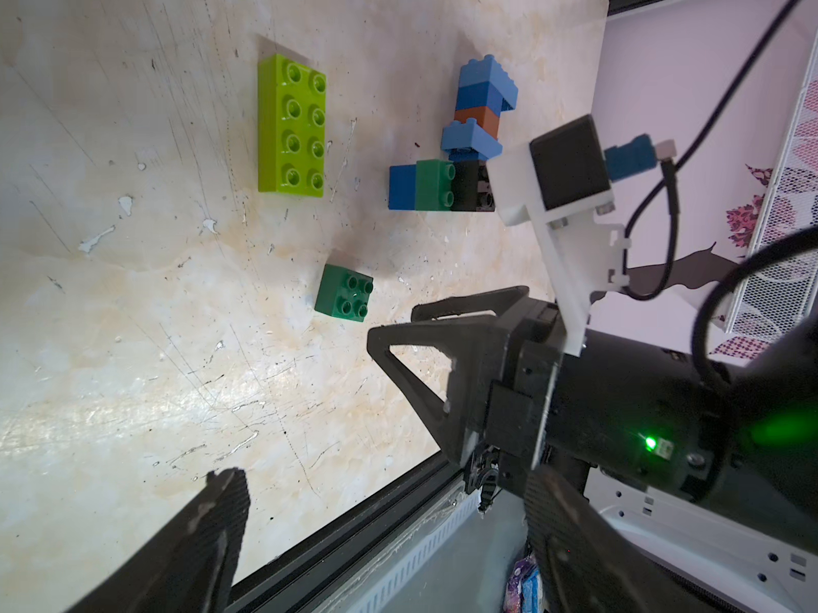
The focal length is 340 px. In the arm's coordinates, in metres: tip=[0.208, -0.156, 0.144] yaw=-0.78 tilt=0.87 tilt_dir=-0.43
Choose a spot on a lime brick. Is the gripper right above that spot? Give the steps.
Lime brick: pixel (292, 86)
Where the gripper would land: (196, 361)
Offset right in the image ≈ 0.052 m
Offset up in the image ≈ 0.133 m
Image right, in the arm's axes = (cos(yaw), sin(yaw)) = (cos(-0.78), sin(-0.78)) = (0.711, -0.703)
Image up, in the arm's axes = (-sin(yaw), cos(yaw)) = (0.703, 0.711)
Move = offset right × image right + offset up × image up = 0.052 × (0.711, -0.703) + 0.133 × (0.703, 0.711) = (0.130, 0.058) m
Goal = tip + move = (0.208, -0.156) + (0.130, 0.058) = (0.338, -0.098) m
Length of the move = √(0.130² + 0.058²) = 0.142 m
Lined up (within 0.02 m)? 0.142 ≥ 0.02, so no
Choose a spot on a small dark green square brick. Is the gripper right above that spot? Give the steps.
Small dark green square brick: pixel (343, 292)
Where the gripper would land: (196, 361)
Offset right in the image ≈ 0.088 m
Offset up in the image ≈ 0.024 m
Image right, in the arm's axes = (cos(yaw), sin(yaw)) = (cos(-0.78), sin(-0.78)) = (0.711, -0.703)
Image up, in the arm's axes = (-sin(yaw), cos(yaw)) = (0.703, 0.711)
Move = offset right × image right + offset up × image up = 0.088 × (0.711, -0.703) + 0.024 × (0.703, 0.711) = (0.079, -0.045) m
Goal = tip + move = (0.208, -0.156) + (0.079, -0.045) = (0.287, -0.201) m
Length of the move = √(0.079² + (-0.045)²) = 0.091 m
Lined up (within 0.02 m)? 0.091 ≥ 0.02, so no
